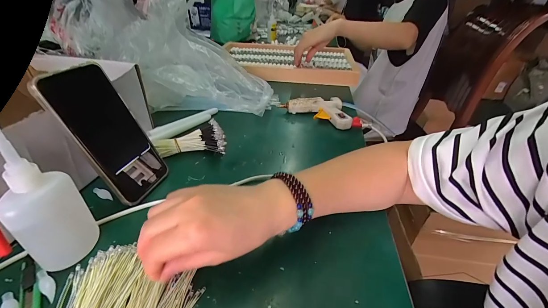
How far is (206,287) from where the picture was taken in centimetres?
23.1

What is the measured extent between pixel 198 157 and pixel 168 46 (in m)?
0.236

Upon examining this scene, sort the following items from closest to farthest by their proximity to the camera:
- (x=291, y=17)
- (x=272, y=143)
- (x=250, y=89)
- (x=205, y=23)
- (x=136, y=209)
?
1. (x=136, y=209)
2. (x=272, y=143)
3. (x=250, y=89)
4. (x=205, y=23)
5. (x=291, y=17)

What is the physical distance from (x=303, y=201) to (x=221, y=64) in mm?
404

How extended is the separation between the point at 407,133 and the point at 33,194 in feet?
4.731

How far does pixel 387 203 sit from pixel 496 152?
0.119m

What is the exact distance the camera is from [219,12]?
1.024m

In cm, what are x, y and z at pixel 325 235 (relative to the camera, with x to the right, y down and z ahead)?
(5.9, 9.2, 28.2)

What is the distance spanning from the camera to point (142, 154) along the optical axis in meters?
0.330

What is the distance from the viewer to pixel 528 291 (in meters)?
0.205

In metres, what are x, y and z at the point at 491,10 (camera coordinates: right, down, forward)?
(0.807, -0.532, 0.923)

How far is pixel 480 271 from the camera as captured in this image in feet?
2.660

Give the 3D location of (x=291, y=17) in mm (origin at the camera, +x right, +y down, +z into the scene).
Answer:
(105, -838, 1526)

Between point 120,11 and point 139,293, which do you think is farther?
point 120,11

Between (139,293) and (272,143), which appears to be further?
(272,143)

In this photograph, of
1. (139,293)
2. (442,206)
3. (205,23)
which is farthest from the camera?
(205,23)

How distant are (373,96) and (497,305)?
37.04 inches

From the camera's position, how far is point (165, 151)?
392 mm

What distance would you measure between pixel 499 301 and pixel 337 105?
394 millimetres

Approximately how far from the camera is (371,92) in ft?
3.403

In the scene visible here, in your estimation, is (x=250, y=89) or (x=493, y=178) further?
(x=250, y=89)

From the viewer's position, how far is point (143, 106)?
0.423 meters

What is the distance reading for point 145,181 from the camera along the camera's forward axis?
1.079 ft
